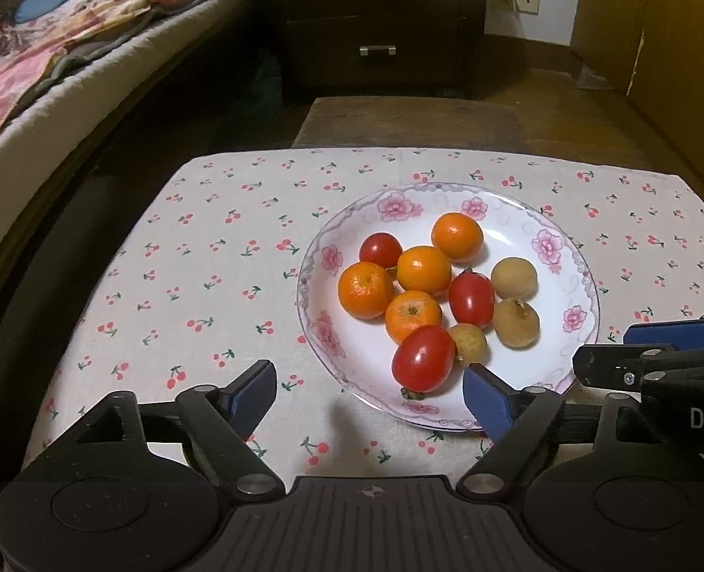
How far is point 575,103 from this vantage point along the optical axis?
1004mm

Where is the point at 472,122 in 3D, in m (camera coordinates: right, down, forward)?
(0.146, -0.200, 0.426)

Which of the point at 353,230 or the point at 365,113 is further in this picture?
the point at 365,113

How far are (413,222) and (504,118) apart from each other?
268 mm

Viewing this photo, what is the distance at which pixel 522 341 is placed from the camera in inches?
8.20

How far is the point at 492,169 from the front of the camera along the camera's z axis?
1.079 feet

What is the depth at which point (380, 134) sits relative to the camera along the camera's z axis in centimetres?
41.7

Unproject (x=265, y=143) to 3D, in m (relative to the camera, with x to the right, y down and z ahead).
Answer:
(-0.202, -0.327, 0.838)

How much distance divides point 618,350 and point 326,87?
3.359ft

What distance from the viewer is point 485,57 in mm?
1160

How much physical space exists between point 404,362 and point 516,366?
0.074 m

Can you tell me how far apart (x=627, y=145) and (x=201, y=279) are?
1121mm

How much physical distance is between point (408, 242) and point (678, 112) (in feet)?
2.958

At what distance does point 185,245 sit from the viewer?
1.003 feet

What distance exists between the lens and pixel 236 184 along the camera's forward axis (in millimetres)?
356

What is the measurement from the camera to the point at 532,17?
1030 millimetres

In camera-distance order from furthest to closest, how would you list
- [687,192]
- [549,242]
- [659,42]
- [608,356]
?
1. [659,42]
2. [687,192]
3. [549,242]
4. [608,356]

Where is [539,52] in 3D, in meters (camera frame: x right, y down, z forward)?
(0.690, -0.874, 1.124)

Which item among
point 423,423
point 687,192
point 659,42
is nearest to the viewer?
point 423,423

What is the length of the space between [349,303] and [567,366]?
131mm

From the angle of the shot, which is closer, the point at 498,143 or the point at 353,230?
the point at 353,230

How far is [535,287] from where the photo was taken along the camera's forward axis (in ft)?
0.754

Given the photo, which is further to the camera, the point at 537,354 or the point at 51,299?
the point at 51,299
